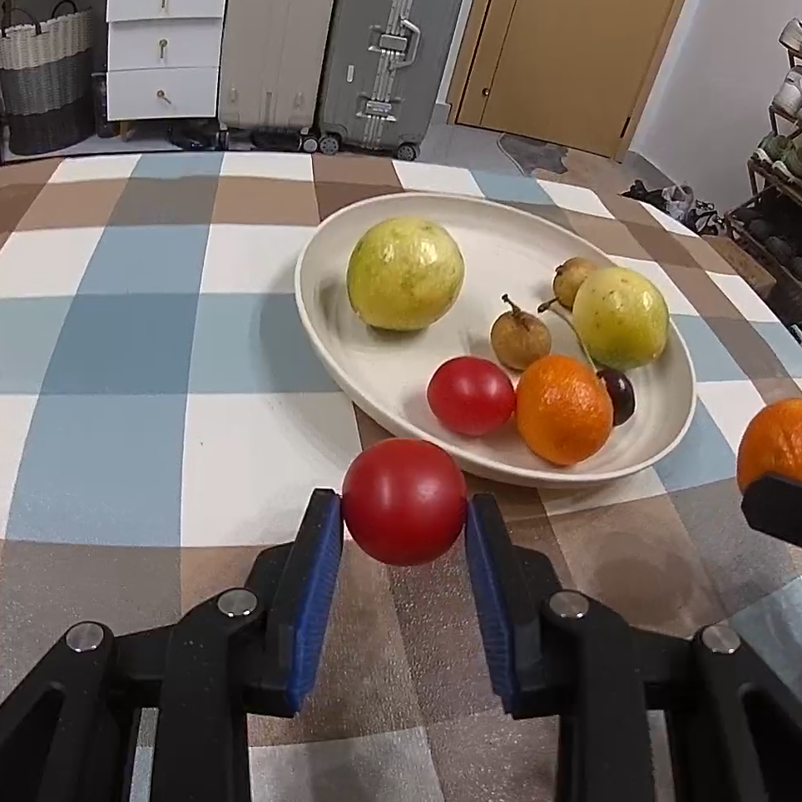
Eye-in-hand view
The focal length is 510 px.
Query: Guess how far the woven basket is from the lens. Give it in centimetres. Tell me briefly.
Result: Depth: 102.8 centimetres.
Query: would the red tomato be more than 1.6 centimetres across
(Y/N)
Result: Y
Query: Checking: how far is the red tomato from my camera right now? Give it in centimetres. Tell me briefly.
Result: Its depth is about 11.2 centimetres.
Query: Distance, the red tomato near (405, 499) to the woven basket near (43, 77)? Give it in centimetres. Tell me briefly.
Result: The distance is about 164.9 centimetres.
